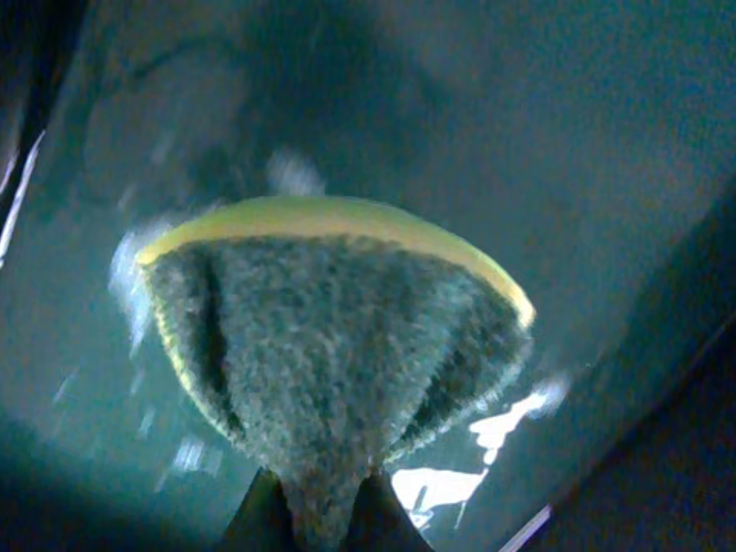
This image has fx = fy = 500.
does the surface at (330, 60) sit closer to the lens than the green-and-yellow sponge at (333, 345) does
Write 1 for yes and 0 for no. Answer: 0
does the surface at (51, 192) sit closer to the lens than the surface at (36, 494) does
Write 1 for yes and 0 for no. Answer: 1
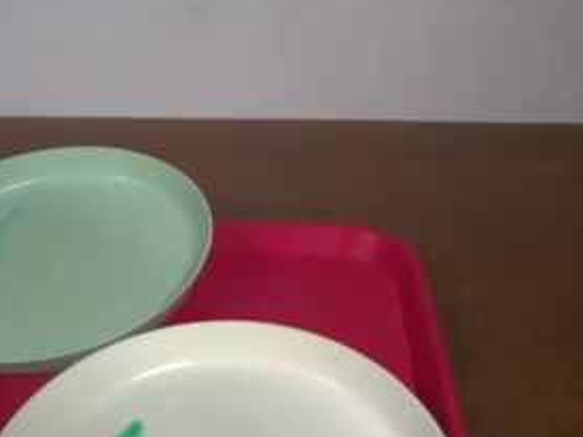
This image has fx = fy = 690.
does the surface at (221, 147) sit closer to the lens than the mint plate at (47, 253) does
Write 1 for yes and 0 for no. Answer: 0
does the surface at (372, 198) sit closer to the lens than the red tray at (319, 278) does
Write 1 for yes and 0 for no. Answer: 0
